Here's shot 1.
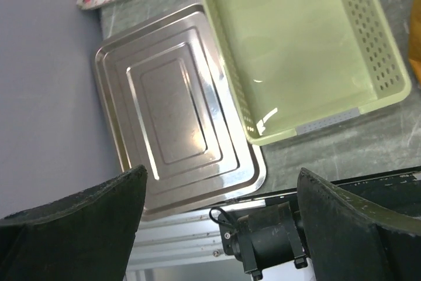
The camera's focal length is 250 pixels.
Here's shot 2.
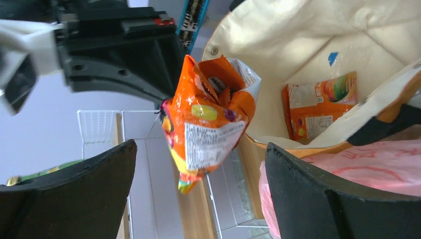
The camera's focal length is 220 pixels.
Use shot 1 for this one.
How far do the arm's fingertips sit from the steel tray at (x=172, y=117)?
Distance from the claw tips to the steel tray at (x=172, y=117) is estimated at 323 mm.
